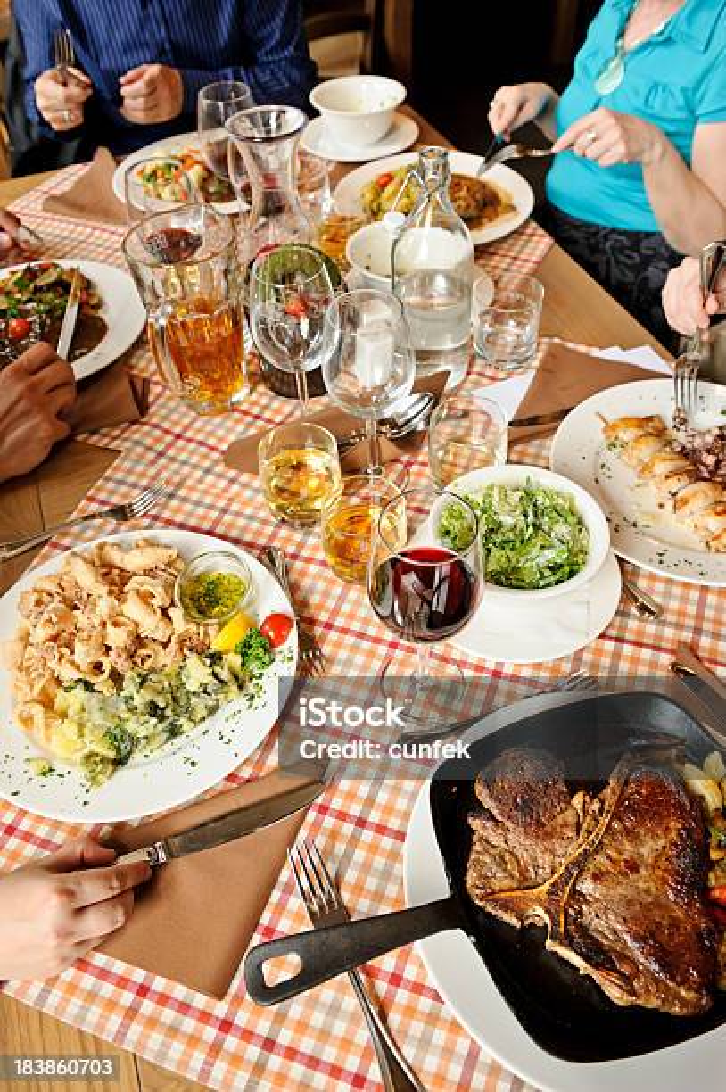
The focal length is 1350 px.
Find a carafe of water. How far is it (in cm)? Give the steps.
Position in the image: (436, 272)
Endpoints: (429, 148), (441, 370)
Apparent size = sqrt((441 - 429)**2 + (370 - 148)**2) = 222 px
Real size ~ 21.8 cm
Distance = focal length * real size / apparent size = 1350 * 21.8 / 222 = 132.6 cm
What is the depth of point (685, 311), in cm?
136.1
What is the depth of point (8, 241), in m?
1.50
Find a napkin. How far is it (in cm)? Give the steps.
Position in the image: (204, 891)
Endpoints: (152, 973), (279, 771)
Apparent size = sqrt((279 - 152)**2 + (973 - 771)**2) = 239 px
Real size ~ 16.3 cm
Distance = focal length * real size / apparent size = 1350 * 16.3 / 239 = 92.1 cm
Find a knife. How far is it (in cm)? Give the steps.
Position in the image: (227, 827)
Endpoints: (116, 862), (325, 785)
Apparent size = sqrt((325 - 116)**2 + (862 - 785)**2) = 223 px
Real size ~ 15.8 cm
Distance = focal length * real size / apparent size = 1350 * 15.8 / 223 = 95.7 cm
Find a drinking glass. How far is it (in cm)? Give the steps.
Position in the image: (423, 589)
Endpoints: (418, 721), (429, 486)
Apparent size = sqrt((429 - 418)**2 + (721 - 486)**2) = 235 px
Real size ~ 16.9 cm
Distance = focal length * real size / apparent size = 1350 * 16.9 / 235 = 97.1 cm
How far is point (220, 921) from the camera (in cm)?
91.9
